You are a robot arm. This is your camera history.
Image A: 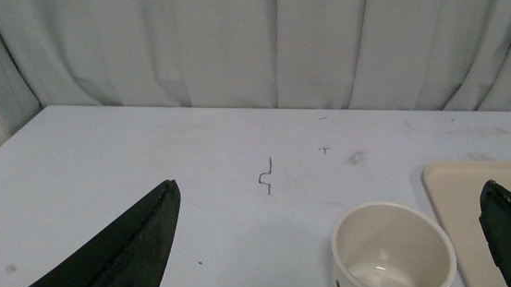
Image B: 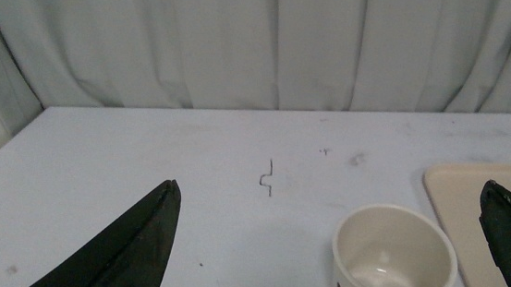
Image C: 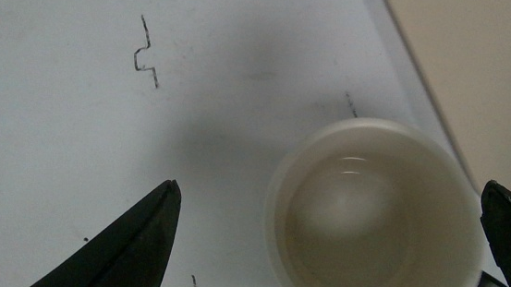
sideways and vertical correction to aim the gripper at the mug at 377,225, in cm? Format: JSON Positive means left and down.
{"left_cm": -4.8, "down_cm": 11.5}
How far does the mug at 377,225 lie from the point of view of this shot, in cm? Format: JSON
{"value_cm": 23.5}
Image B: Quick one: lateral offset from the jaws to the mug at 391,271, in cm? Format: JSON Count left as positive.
{"left_cm": -9.2}
